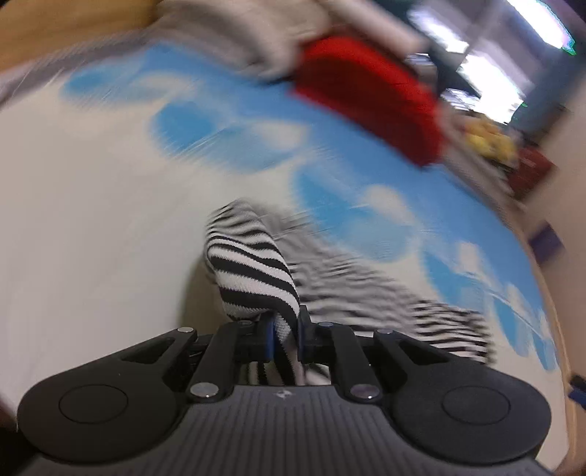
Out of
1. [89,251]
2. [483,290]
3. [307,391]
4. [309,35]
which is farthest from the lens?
[309,35]

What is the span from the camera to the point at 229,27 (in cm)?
63.2

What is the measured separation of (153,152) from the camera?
1.204ft

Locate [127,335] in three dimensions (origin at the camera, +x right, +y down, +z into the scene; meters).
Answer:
(-0.148, 0.084, 0.212)

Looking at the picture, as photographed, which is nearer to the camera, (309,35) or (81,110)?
(81,110)

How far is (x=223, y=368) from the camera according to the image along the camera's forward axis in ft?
0.231

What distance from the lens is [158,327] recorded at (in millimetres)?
232

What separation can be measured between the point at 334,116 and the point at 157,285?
0.751 m

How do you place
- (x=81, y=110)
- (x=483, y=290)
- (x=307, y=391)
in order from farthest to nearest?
(x=483, y=290), (x=81, y=110), (x=307, y=391)

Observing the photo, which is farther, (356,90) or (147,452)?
(356,90)

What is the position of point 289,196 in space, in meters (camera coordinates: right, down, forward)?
(0.004, -0.079, 0.437)

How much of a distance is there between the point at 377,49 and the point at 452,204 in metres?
0.583

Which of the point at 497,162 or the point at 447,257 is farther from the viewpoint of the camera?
the point at 497,162

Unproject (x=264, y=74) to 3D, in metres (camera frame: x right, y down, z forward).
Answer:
(-0.067, -0.509, 0.699)

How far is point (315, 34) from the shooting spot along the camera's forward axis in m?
0.668

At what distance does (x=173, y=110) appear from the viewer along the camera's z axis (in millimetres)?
455

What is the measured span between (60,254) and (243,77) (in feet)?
2.356

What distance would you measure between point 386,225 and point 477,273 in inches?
13.23

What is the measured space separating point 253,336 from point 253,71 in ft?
2.711

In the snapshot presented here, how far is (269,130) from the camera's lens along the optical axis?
1.783 feet

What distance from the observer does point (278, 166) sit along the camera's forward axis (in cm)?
47.6

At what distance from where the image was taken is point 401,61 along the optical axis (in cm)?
69.7

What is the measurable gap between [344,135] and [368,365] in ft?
2.443
